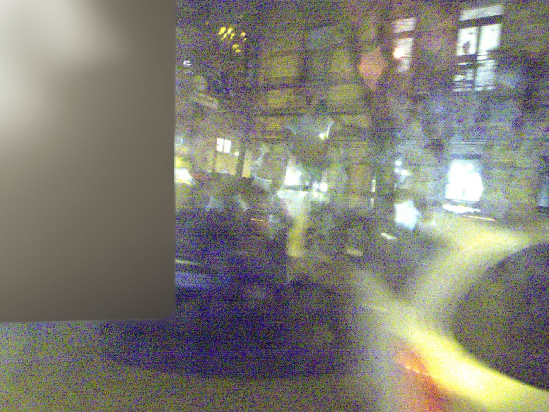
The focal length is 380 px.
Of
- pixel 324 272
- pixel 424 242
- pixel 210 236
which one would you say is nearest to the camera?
pixel 424 242

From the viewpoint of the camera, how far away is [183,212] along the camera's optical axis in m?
3.25

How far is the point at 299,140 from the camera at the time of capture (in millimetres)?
13907

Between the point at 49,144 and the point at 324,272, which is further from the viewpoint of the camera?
the point at 49,144

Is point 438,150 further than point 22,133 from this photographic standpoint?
No

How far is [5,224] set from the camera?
4.67m

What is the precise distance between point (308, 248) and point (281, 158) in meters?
5.94

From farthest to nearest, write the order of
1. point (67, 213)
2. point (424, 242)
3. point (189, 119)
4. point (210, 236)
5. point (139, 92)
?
point (189, 119) → point (139, 92) → point (67, 213) → point (210, 236) → point (424, 242)

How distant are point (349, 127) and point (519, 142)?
4.68 metres

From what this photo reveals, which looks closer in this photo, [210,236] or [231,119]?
[210,236]

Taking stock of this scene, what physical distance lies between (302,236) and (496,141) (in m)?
5.78

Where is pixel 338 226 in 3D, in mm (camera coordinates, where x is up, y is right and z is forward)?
(-438, 1428, 8342)

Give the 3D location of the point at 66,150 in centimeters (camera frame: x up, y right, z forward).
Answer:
(431, -1664, 3265)

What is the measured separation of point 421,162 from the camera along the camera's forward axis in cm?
1104

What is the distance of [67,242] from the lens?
4.64 meters

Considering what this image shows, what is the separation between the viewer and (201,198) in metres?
3.35

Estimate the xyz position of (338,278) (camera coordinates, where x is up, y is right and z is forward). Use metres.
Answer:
(-1.45, 1.33, 7.81)

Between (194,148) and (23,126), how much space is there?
26.3 m

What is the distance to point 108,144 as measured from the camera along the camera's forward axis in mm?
33248

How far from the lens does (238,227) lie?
10.7ft

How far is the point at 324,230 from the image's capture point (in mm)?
8359

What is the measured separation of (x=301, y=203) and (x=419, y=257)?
682 cm

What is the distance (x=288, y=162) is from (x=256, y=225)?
1102 centimetres
